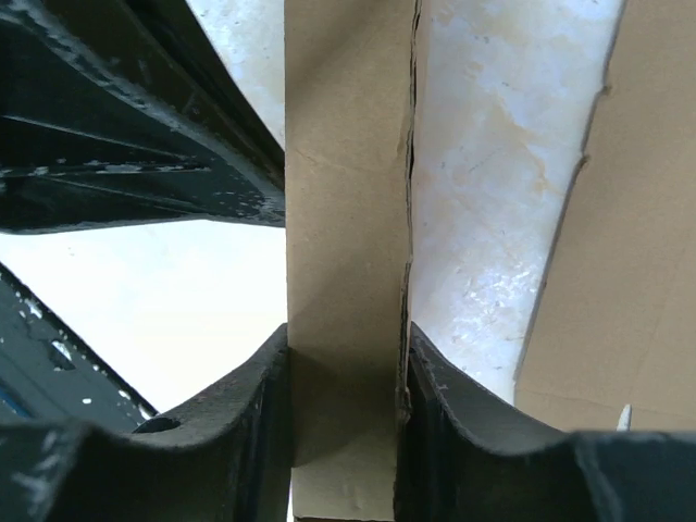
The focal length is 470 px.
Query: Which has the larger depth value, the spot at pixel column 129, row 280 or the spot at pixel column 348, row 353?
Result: the spot at pixel column 129, row 280
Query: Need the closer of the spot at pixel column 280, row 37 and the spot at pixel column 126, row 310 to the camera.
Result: the spot at pixel column 280, row 37
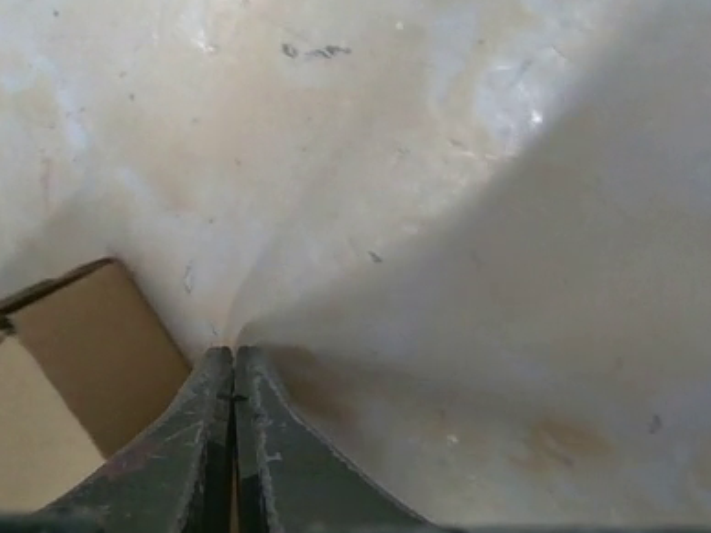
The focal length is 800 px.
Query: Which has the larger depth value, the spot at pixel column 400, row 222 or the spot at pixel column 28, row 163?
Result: the spot at pixel column 28, row 163
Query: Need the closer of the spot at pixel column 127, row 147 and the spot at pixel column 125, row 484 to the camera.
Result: the spot at pixel column 125, row 484
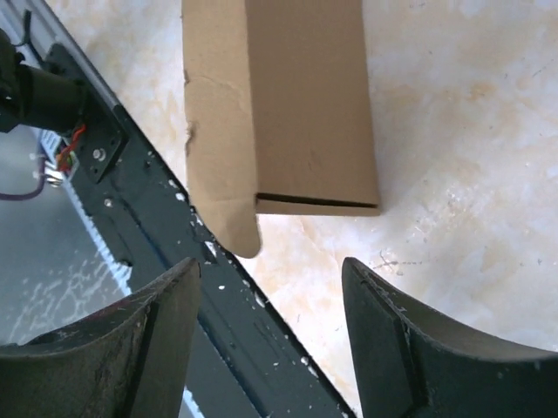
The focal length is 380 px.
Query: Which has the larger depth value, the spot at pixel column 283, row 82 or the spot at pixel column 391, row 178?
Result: the spot at pixel column 391, row 178
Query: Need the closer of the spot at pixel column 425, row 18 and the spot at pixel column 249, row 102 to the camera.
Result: the spot at pixel column 249, row 102
